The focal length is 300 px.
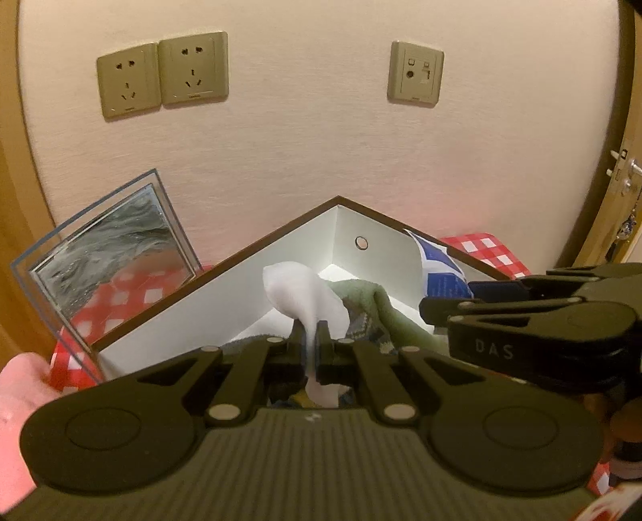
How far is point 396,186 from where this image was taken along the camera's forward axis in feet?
1.482

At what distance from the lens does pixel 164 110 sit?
1.008ft

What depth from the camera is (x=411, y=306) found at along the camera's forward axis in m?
0.396

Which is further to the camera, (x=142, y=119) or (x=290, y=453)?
(x=142, y=119)

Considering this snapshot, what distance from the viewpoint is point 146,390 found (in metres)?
0.062

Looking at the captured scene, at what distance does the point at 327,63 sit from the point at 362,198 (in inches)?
8.25

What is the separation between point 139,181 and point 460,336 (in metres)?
0.358

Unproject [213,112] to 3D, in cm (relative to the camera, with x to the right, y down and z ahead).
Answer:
(-12.3, -17.9, 32.7)

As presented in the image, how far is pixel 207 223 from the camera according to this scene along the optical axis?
1.371 feet

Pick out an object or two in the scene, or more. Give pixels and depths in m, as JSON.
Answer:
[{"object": "wall", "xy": [321, 152], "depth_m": 0.394}, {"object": "open box", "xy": [240, 276], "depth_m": 0.301}, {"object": "white sock", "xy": [303, 294], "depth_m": 0.148}, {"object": "green sock", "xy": [372, 304], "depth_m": 0.290}]

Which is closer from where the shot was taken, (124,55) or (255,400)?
(255,400)

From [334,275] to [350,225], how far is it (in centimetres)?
8.3

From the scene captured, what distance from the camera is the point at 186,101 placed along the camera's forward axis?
310 mm

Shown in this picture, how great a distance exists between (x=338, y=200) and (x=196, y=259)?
21.0 cm

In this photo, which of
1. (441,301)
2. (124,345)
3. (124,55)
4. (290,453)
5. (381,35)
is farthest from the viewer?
(381,35)

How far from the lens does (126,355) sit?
22.0 centimetres

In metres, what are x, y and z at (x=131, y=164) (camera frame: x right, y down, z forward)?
(-0.242, -0.122, 0.336)

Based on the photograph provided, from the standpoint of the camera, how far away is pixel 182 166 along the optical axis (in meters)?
0.359
